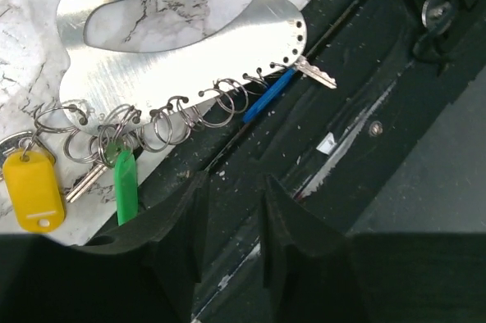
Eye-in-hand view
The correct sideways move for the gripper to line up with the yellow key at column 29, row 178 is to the left.
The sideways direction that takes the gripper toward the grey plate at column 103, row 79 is left.
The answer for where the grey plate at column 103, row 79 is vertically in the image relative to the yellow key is up.
